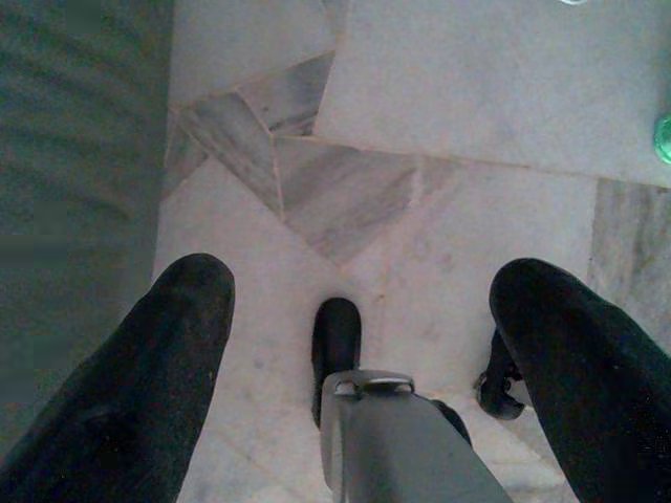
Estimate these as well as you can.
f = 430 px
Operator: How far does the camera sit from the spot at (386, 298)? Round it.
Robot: Its depth is about 65 centimeters.
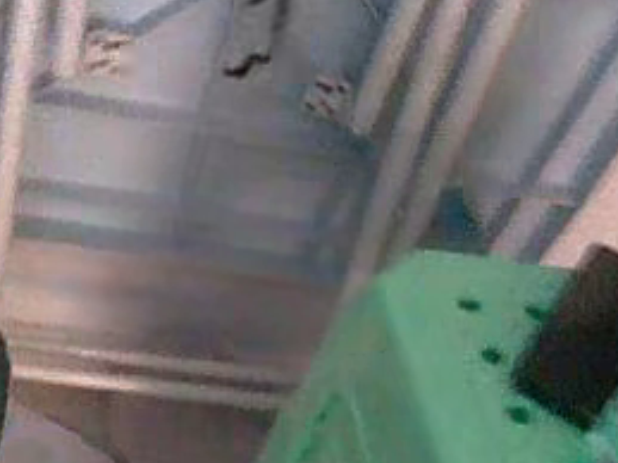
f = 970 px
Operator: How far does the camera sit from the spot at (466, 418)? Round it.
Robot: Its depth is about 45 centimeters.
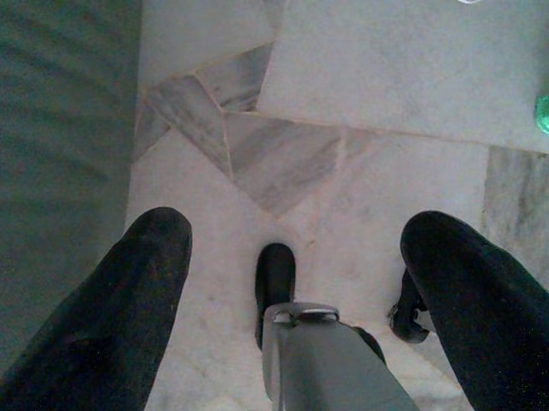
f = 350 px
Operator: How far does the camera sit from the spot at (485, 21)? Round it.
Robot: Its depth is about 64 centimeters.
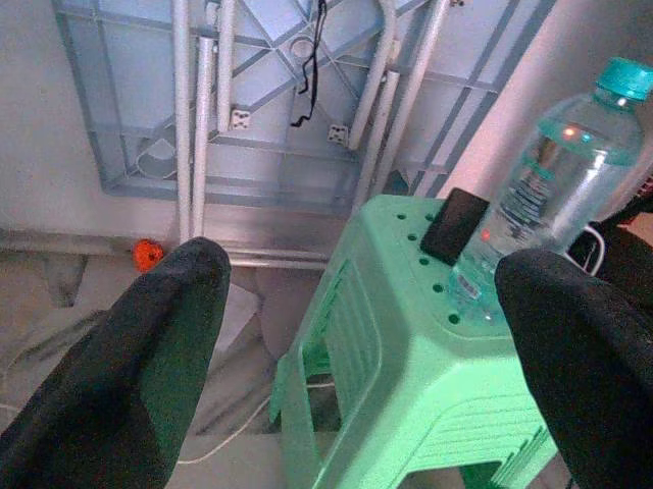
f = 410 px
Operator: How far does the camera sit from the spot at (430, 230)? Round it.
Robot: Its depth is about 49 centimeters.
